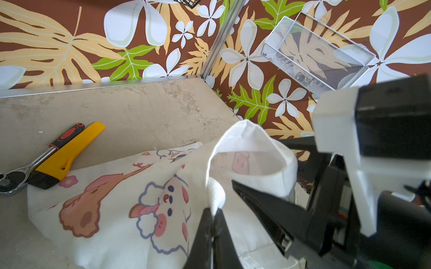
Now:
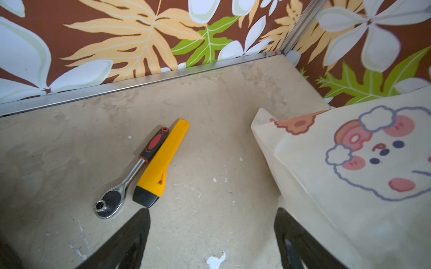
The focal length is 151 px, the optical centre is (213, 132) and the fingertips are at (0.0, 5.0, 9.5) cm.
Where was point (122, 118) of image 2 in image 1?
[33, 116]
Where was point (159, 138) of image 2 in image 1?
[73, 130]
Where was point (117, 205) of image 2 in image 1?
[20, 183]
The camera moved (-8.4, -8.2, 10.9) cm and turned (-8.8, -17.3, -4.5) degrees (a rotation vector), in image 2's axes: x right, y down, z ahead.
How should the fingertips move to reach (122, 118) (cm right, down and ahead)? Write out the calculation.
Same point in image 1: (33, 116)
Lens distortion: small
With the camera's turn undone = (33, 116) rotated by (8.8, 17.3, 4.5) degrees = (115, 89)
Shift in y = 89 - 118 = -29 px
Pixels from centre = 89 - 132 = -43 px
Depth = (focal length * move down - pixels from centre * move ahead) / shift = (151 * (-8.2) - (-43) * 10.9) / (-29) = (-1238.2 - (-468.7)) / (-29) = -769.5 / (-29) = 26.5 cm
Right of the camera: about -16.0 cm
Down from the camera: about -2.3 cm
Offset = (right, down, depth) - fingertips = (-16.0, -2.3, 26.5) - (0.0, 5.0, 9.5) = (-16.0, -7.3, 17.0) cm
Between the fingers? no
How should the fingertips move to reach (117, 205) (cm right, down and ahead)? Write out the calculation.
Same point in image 1: (20, 183)
Lens distortion: small
With the camera's turn undone = (20, 183) rotated by (8.8, 17.3, 4.5) degrees = (110, 139)
Shift in y = 139 - 205 = -66 px
Pixels from centre = 139 - 132 = 7 px
Depth = (focal length * move down - pixels from centre * move ahead) / shift = (151 * (-8.2) - 7 * 10.9) / (-66) = (-1238.2 - 76.3) / (-66) = -1314.5 / (-66) = 19.9 cm
Right of the camera: about -12.7 cm
Down from the camera: about 9.1 cm
Offset = (right, down, depth) - fingertips = (-12.7, 9.1, 19.9) - (0.0, 5.0, 9.5) = (-12.7, 4.1, 10.4) cm
Between the fingers? no
